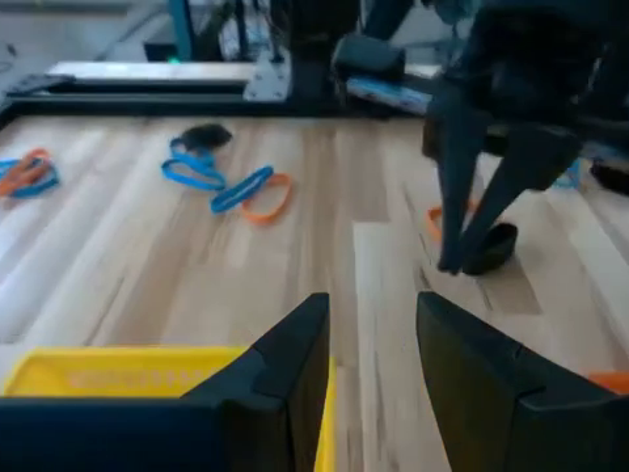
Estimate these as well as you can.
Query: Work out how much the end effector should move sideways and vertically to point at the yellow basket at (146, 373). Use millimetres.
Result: 107 left; 79 down
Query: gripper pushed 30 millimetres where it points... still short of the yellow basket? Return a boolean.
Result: True
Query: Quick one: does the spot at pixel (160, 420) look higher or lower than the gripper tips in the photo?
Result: Lower
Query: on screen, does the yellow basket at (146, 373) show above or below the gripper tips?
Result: Below
